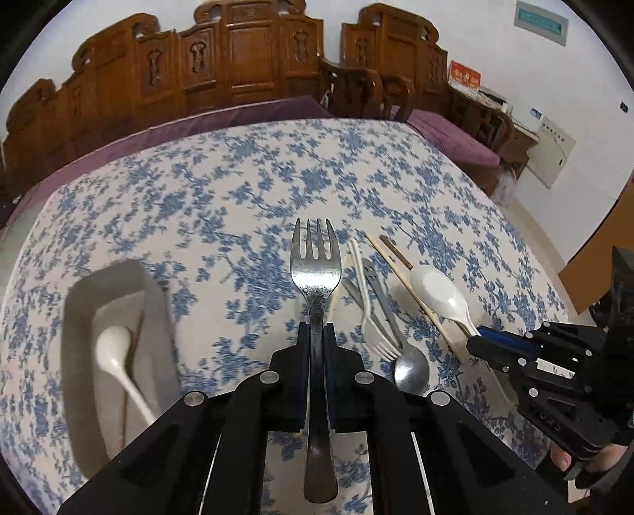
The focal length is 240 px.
- range to the spot at 365,247: 29.5 centimetres
- lens-to-spot at 439,255 distance: 29.9 centimetres
- depth reading for the spot at 165,124: 78.4 centimetres
